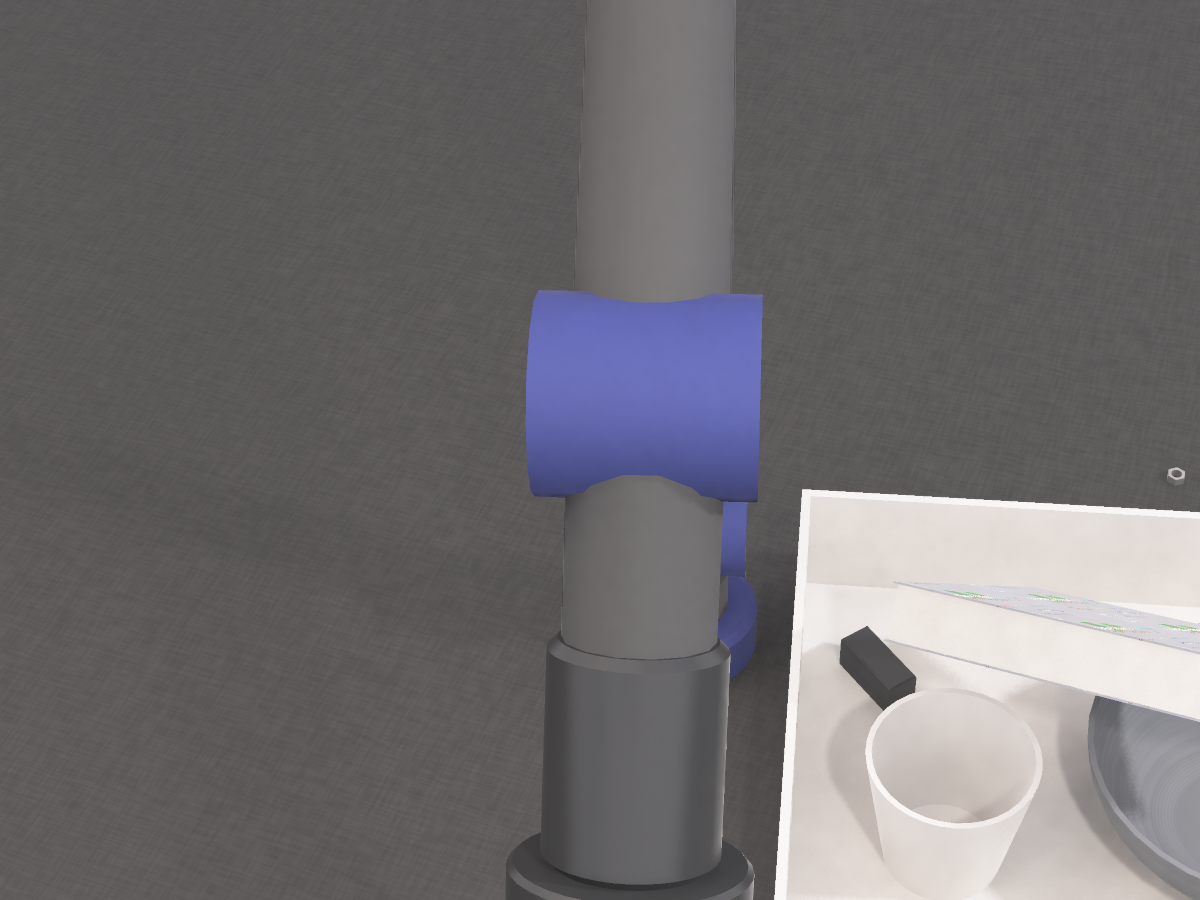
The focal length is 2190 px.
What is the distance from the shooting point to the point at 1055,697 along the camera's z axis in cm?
119.7

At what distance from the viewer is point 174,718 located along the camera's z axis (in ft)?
3.97

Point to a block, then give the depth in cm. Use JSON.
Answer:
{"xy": [876, 668], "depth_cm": 118.6}

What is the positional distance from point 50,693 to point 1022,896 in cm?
54.3

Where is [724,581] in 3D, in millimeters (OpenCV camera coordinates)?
(68, 71, 1187)

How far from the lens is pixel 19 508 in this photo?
1331 mm

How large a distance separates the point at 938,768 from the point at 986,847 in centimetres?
7.4

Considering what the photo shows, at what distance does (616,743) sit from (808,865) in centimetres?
54.7

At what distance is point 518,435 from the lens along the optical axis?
136.3 centimetres

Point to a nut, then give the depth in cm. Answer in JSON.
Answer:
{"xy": [1176, 473], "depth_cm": 131.7}

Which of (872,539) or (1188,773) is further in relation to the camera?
(872,539)

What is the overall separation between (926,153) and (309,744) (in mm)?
649

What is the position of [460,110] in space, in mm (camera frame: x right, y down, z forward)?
(-103, -250, 1611)

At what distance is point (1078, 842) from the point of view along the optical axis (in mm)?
1129

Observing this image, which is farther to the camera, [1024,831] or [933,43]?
[933,43]

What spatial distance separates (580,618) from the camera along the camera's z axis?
60.9cm

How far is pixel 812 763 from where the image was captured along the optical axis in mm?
1170

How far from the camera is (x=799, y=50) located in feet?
5.42

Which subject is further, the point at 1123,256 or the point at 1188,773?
the point at 1123,256
